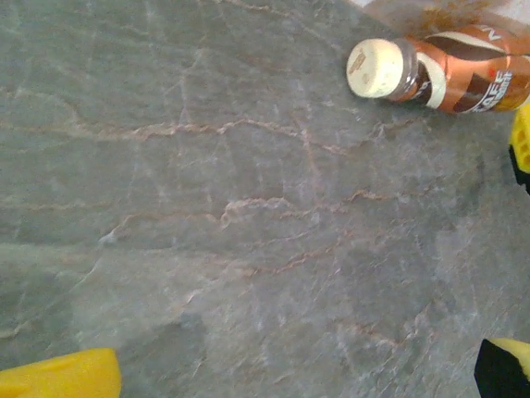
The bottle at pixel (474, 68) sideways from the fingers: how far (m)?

right by 0.113 m

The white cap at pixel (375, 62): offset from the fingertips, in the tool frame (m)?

right by 0.044 m; up by 0.064 m; forward by 0.157 m

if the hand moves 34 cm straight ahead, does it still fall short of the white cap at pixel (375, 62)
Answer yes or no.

no

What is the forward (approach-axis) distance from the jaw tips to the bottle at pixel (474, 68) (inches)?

7.2 in

